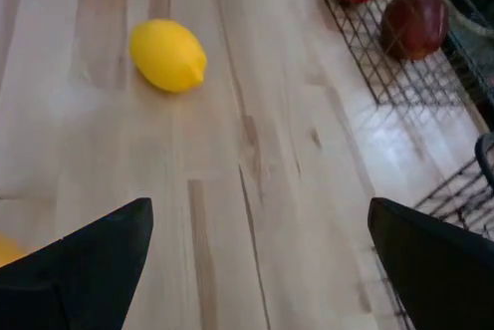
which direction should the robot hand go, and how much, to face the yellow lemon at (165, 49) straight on Left by 7 cm, up by 5 cm
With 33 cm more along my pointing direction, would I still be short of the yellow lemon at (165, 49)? No
